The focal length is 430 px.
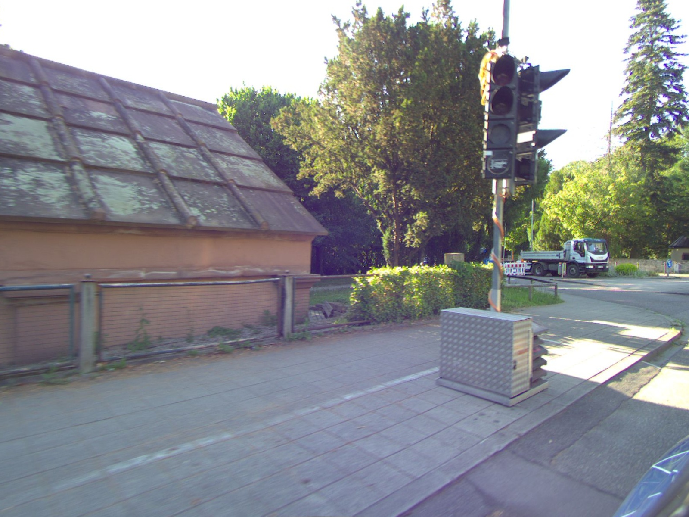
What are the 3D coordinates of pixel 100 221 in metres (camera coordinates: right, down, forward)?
(-3.12, -0.45, 5.31)

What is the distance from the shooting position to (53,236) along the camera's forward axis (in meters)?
5.12

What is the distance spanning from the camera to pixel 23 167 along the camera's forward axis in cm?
533

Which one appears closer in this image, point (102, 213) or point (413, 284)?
point (102, 213)

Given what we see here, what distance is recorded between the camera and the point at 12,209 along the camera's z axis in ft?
15.2

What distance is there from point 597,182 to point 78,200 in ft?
158

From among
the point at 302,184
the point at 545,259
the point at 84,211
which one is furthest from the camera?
the point at 545,259

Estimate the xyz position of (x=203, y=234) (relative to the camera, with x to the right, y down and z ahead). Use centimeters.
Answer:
(-220, -36, 653)

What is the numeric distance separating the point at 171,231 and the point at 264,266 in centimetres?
180

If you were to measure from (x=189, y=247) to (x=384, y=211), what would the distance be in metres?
5.78

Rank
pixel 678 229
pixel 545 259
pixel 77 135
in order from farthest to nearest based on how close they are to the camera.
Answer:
1. pixel 678 229
2. pixel 545 259
3. pixel 77 135

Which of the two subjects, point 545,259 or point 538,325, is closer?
point 538,325

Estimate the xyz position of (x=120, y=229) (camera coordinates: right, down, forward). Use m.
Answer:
(-3.05, -0.38, 5.65)

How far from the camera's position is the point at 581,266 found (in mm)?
32117

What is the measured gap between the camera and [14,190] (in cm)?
492

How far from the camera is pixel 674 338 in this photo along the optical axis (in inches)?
307

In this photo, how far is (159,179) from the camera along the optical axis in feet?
22.0

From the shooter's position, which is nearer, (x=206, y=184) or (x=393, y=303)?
(x=206, y=184)

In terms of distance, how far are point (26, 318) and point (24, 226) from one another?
106cm

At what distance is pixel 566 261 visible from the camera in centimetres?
2995

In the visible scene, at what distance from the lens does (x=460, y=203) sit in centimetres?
944

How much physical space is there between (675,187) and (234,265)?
53.9 meters

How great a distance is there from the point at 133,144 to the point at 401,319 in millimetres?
5689
